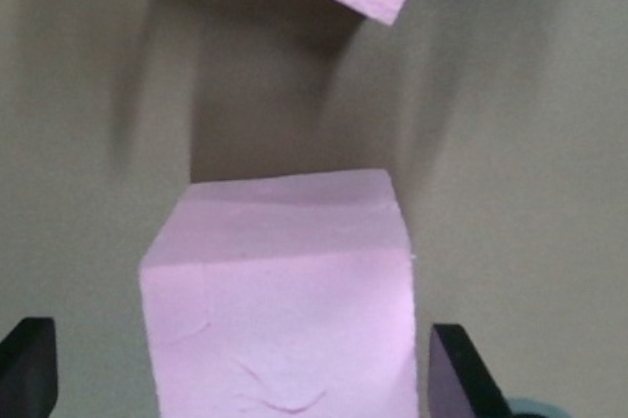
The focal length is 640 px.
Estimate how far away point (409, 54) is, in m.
0.192
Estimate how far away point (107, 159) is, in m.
0.203
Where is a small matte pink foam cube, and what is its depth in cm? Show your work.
Pixel: (276, 281)
Edges: (148, 334), (413, 318)
Size in pixels = √((413 − 148)² + (334 − 318)²) = 265 px
Actual size ≈ 6.2 cm
Depth = focal length × actual size ÷ size in pixels = 640 × 6.2 ÷ 265 = 15.0 cm
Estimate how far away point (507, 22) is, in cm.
18.8
